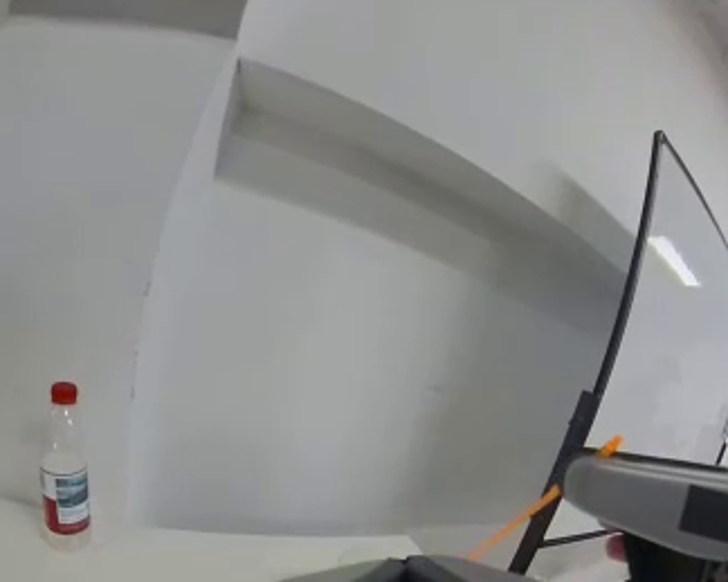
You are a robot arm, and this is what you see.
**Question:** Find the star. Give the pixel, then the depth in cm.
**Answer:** Not in view.

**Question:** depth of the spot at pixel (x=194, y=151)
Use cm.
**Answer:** 43.2 centimetres.

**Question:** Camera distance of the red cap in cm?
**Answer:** 29.4 centimetres.

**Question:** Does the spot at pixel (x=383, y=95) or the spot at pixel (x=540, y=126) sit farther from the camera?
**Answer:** The spot at pixel (x=540, y=126).

